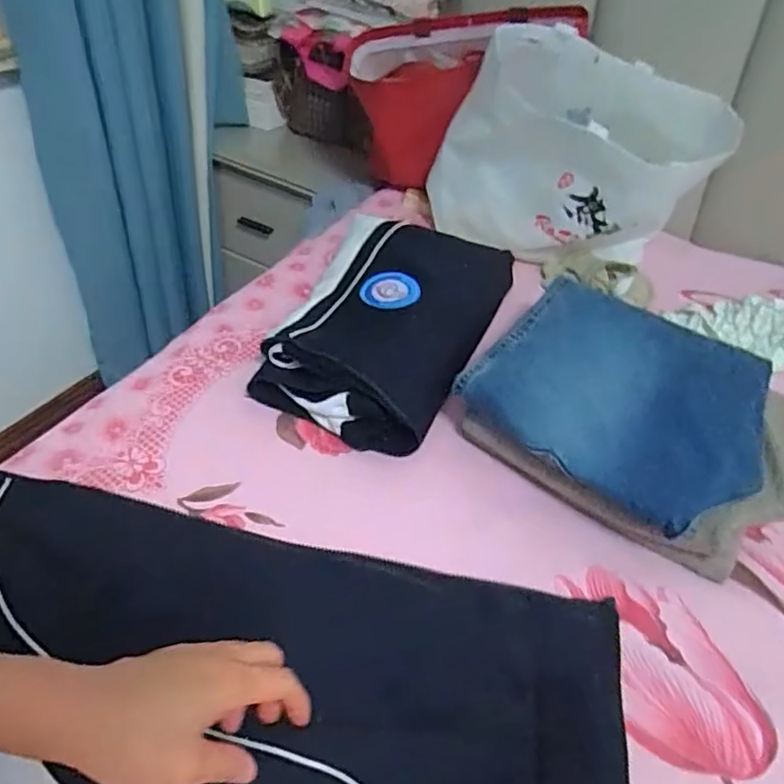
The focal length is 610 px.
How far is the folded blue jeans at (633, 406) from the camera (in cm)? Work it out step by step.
Edge pixels: (509, 328), (762, 485)
True size ≈ 28.9 cm
Size in the image = sqrt((762 - 509)^2 + (485 - 328)^2) = 298 px
Depth = focal length * true size / size in the image = 610 * 28.9 / 298 = 59.2 cm
